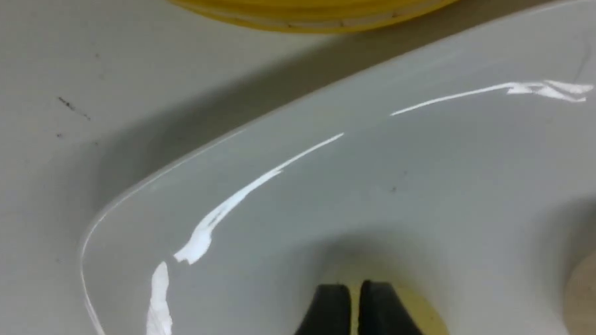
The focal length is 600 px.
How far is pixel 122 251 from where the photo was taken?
9.24 inches

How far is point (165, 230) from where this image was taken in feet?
0.760

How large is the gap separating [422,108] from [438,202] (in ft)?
0.119

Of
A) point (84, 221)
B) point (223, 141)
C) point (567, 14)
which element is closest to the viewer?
point (567, 14)

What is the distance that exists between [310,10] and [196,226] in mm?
104

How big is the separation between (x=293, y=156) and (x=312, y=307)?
12.3 centimetres

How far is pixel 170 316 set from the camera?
0.781ft

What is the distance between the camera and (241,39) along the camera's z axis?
0.227m

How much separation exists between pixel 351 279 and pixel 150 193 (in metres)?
0.083

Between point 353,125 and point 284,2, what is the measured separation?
6.8cm

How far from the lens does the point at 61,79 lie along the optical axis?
0.771 ft

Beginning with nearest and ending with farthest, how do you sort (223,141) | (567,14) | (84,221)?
(567,14) < (223,141) < (84,221)

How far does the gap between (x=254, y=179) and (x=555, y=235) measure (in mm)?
115

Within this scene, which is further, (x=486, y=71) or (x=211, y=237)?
(x=211, y=237)

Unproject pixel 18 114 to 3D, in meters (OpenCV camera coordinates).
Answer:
(-0.108, -0.021, 0.238)

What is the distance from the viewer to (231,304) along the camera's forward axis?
0.235 metres

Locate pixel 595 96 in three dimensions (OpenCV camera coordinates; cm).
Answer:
(10.5, -2.5, 20.7)

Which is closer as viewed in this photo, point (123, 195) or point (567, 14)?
point (567, 14)

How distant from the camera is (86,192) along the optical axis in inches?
9.44

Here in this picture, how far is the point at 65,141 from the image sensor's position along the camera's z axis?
0.781ft

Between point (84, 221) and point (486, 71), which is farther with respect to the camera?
point (84, 221)

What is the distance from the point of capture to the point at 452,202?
0.221m

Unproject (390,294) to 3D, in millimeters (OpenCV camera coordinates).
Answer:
(17, 23, 109)
